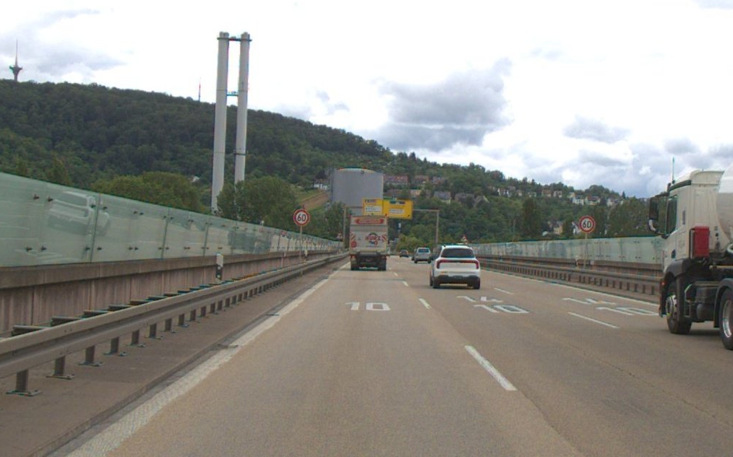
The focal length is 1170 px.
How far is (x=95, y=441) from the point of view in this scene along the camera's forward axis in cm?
911

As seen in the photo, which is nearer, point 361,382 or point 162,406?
point 162,406

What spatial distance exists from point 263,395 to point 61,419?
2.87 metres

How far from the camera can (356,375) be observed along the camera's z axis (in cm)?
1438

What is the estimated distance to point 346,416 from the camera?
10769 mm

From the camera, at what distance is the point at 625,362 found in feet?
53.4

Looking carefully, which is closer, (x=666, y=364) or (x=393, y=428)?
(x=393, y=428)

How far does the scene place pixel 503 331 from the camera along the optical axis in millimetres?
22924

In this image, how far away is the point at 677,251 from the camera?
22951mm

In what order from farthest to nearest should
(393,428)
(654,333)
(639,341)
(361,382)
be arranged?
(654,333)
(639,341)
(361,382)
(393,428)

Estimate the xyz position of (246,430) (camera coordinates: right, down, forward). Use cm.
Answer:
(-101, 163, 988)

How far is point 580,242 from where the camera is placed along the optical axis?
54.3m

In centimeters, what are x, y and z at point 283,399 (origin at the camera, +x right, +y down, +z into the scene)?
(-85, 166, 1187)

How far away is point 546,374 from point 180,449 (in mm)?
6967

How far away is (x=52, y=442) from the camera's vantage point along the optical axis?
8625 mm

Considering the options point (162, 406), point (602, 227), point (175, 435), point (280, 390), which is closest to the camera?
point (175, 435)

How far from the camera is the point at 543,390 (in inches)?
509

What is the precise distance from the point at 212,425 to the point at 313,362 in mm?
5911

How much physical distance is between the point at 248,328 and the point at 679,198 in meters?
8.84

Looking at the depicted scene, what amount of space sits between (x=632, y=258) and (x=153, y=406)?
45.8 metres

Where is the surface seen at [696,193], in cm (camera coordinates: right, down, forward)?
(620, -64, 2179)

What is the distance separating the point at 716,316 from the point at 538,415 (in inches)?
419

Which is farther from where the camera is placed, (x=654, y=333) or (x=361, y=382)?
(x=654, y=333)
